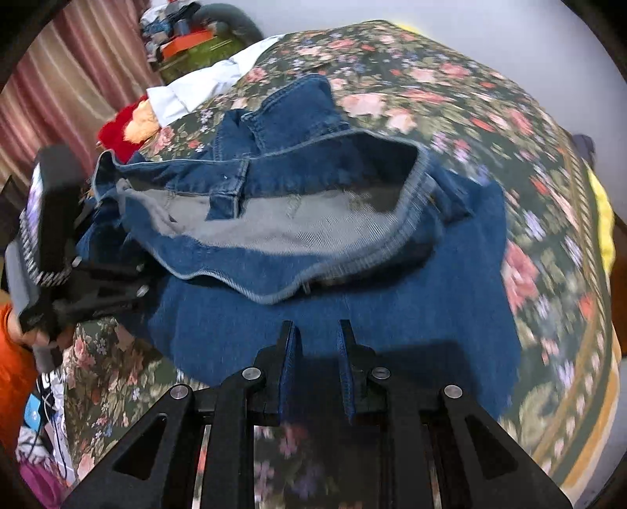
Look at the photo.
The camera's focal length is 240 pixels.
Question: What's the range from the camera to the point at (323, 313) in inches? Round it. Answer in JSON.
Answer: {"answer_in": 5}

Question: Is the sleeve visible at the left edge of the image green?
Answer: No, it is orange.

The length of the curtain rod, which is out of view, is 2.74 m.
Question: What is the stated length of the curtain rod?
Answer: The stated length of the curtain rod is 2.74 m.

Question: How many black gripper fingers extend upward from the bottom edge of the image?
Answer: Two fingers.

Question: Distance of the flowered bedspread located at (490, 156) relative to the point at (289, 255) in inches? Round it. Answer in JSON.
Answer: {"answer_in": 8}

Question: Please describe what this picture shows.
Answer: A crumpled blue denim item lies on a floral-patterned cloth in front of a black two-fingered gripper, while a person in an orange sleeve holds another black device at the left.

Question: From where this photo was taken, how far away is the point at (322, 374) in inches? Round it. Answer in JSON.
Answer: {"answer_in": 5}

